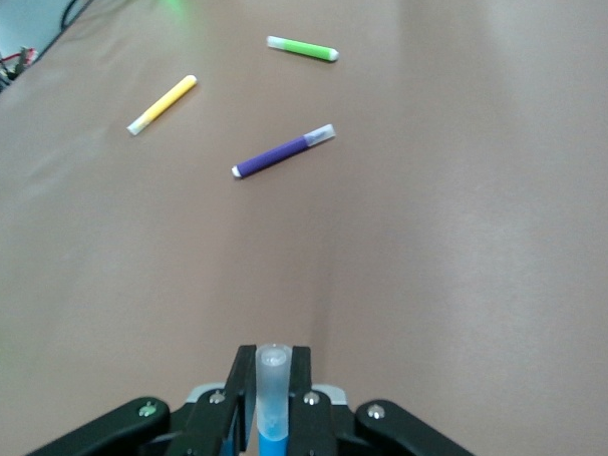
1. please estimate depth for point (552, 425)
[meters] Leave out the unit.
0.268
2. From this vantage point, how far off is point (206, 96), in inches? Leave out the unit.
23.4
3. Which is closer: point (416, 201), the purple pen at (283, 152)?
point (416, 201)
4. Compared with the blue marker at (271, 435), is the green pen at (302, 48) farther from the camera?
Yes
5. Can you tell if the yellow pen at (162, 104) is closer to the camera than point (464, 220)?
No
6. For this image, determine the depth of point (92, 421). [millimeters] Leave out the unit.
104
